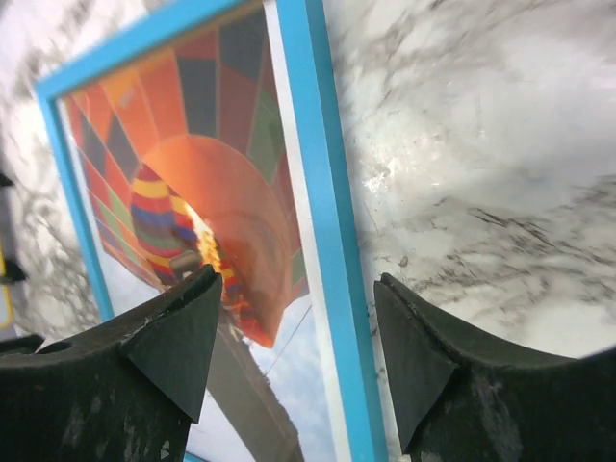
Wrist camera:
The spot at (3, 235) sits 23.3 inches from the camera.
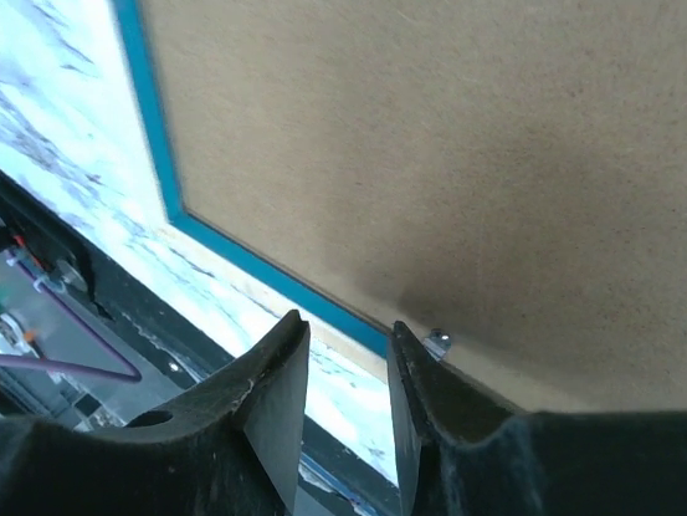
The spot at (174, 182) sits 7.9 inches from the camera.
